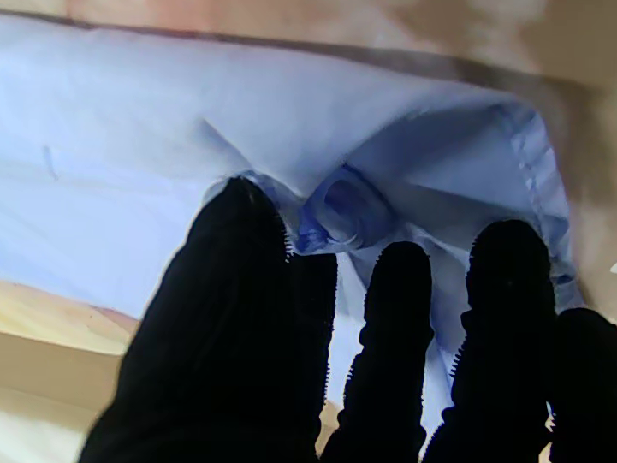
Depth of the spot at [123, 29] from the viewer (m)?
0.131
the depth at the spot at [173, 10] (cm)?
11.8
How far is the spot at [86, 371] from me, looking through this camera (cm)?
54.1
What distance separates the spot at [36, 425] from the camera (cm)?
49.0
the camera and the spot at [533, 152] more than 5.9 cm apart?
yes
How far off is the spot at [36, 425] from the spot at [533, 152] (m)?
0.560
